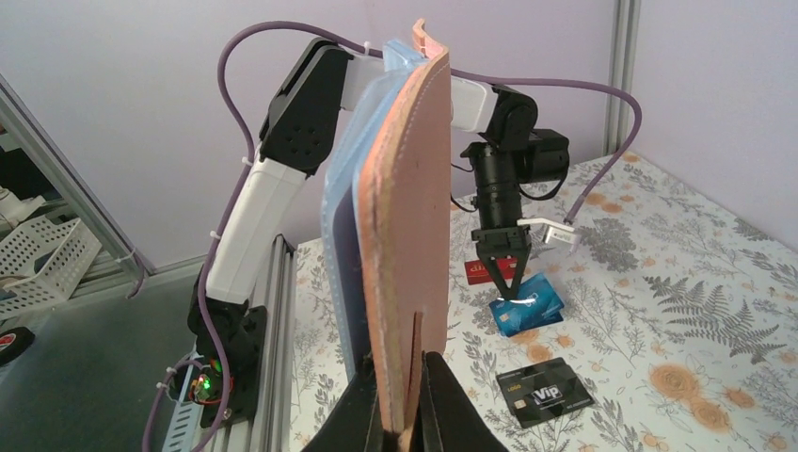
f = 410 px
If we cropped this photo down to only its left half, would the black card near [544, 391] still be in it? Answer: no
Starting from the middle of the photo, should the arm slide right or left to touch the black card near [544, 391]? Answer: right
